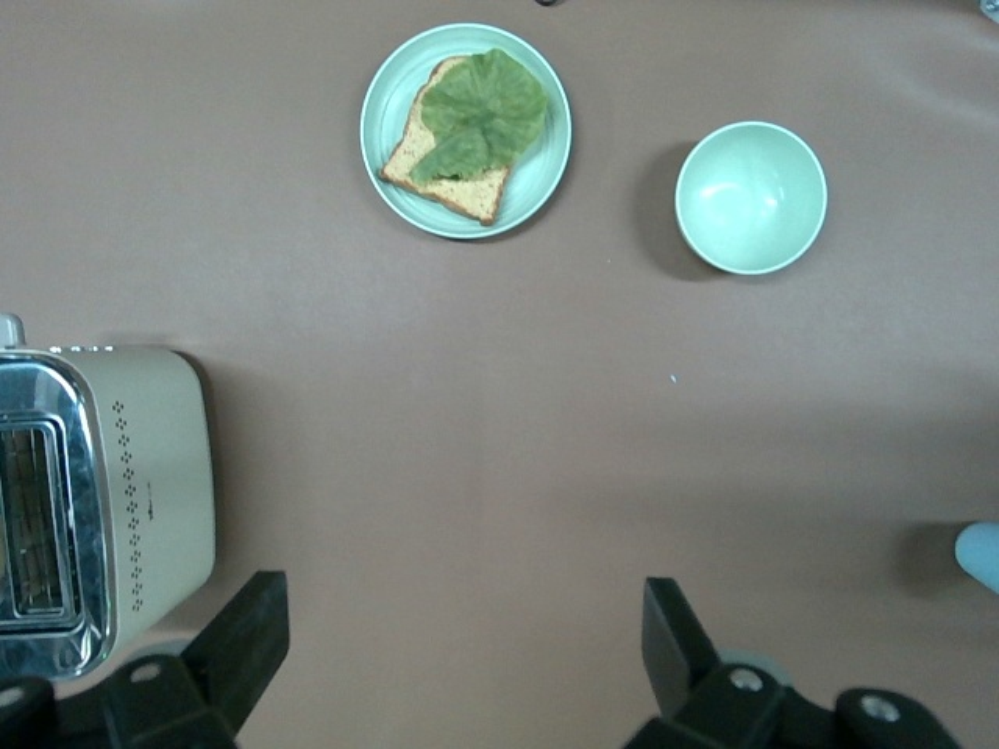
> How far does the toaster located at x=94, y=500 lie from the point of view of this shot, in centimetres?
~44.3 cm.
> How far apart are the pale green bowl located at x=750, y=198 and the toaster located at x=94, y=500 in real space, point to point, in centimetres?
~61.5 cm.
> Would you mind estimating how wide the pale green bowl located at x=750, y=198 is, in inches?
~5.3 in.
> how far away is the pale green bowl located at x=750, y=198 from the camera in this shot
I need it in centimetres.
~57.9 cm.
